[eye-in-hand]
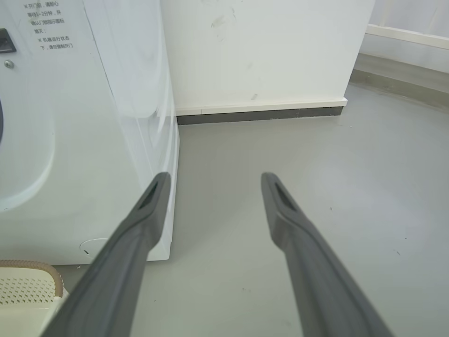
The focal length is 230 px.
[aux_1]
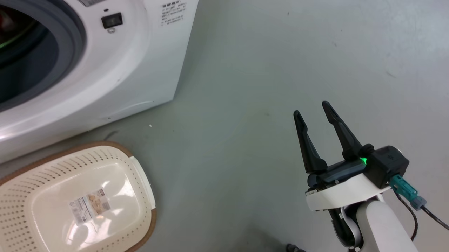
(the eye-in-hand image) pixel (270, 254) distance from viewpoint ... 56 centimeters
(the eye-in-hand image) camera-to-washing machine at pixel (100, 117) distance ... 25 centimeters
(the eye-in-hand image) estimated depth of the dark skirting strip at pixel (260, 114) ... 95 centimeters
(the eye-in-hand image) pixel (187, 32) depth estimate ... 73 centimeters
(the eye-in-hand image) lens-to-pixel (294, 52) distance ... 80 centimeters
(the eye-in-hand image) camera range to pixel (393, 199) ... 68 centimeters
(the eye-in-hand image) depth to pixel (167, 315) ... 46 centimeters
